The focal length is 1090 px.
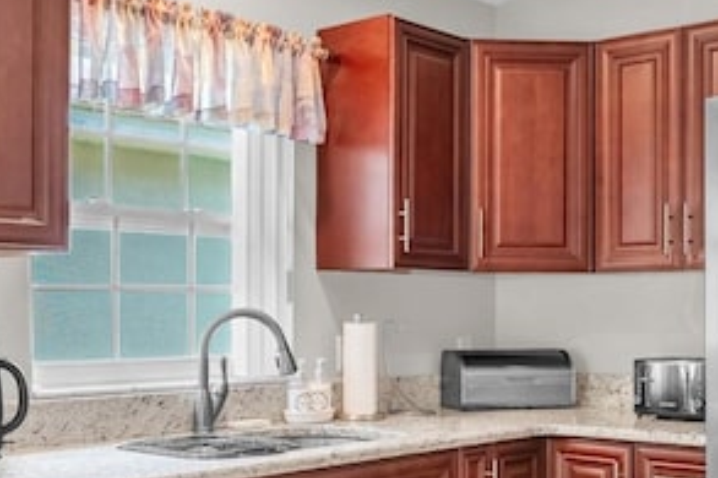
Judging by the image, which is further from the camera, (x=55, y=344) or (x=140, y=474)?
(x=55, y=344)

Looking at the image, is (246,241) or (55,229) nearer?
(55,229)

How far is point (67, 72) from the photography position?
2582mm

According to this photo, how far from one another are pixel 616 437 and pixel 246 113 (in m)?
1.47

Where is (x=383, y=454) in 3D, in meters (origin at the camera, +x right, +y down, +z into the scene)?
(0.06, 0.56, 2.79)

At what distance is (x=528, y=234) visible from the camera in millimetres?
3745

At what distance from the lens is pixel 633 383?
379cm

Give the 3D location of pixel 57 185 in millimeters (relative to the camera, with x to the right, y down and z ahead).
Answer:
(-701, -123, 2545)

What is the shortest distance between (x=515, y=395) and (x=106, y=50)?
183cm

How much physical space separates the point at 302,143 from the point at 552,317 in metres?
1.24

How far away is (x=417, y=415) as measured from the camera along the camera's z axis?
12.2 feet

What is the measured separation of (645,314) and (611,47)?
0.96 metres

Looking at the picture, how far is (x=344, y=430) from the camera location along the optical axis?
3.24 metres

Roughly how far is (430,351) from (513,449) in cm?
84

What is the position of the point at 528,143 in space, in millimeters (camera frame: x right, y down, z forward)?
(580, -324, 3763)

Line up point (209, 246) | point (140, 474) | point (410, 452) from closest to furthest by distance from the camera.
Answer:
point (140, 474) → point (410, 452) → point (209, 246)

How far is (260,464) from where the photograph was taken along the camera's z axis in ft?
8.07

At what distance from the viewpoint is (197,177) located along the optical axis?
3.40 metres

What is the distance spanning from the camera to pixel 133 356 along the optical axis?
316 centimetres

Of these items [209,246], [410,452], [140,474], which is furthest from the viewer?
[209,246]

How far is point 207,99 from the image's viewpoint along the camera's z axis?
126 inches

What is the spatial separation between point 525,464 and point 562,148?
1.13 metres

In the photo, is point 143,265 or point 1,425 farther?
point 143,265
